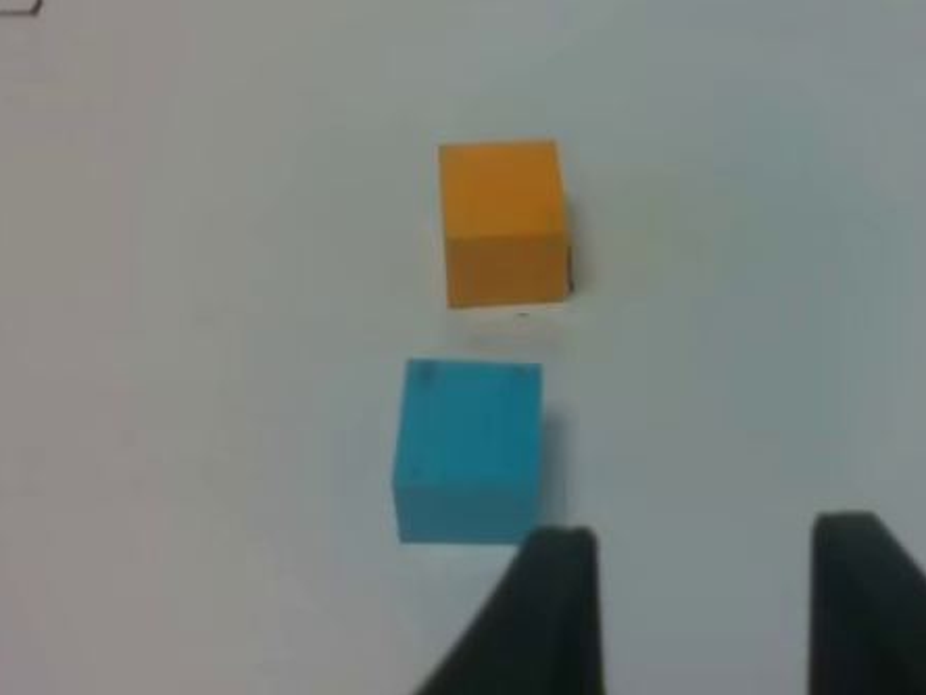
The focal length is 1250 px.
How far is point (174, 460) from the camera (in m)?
0.386
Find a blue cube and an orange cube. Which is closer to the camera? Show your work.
Blue cube: at (472, 447), depth ≈ 35.8 cm
Orange cube: at (501, 222), depth ≈ 40.4 cm
Compare the depths: 35.8 < 40.4
Closer to the camera: blue cube
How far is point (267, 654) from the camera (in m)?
0.350
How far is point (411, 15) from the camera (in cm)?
52.1
